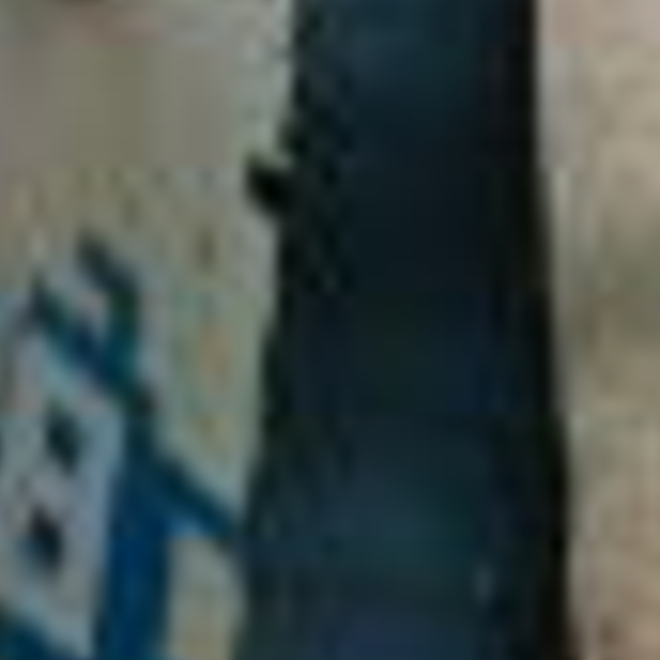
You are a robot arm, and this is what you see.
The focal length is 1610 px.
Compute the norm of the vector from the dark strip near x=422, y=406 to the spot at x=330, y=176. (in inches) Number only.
1.3
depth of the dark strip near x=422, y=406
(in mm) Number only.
149
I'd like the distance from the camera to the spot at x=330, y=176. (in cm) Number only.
17.1
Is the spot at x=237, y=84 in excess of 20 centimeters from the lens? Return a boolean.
true
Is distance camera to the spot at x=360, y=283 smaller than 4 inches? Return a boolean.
false
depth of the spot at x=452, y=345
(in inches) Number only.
6.1
